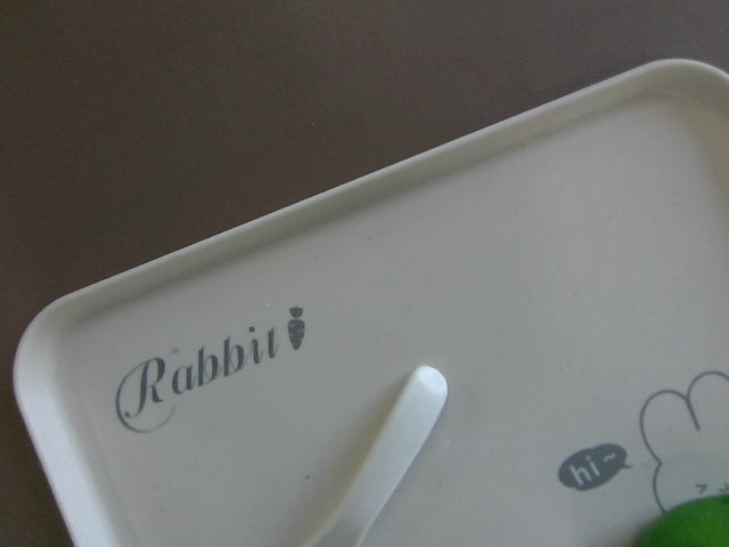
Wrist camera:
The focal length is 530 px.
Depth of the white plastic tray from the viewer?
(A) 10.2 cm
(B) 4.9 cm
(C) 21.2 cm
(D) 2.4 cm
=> (C) 21.2 cm
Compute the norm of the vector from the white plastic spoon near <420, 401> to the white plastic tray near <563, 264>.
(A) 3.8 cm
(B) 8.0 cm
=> (B) 8.0 cm
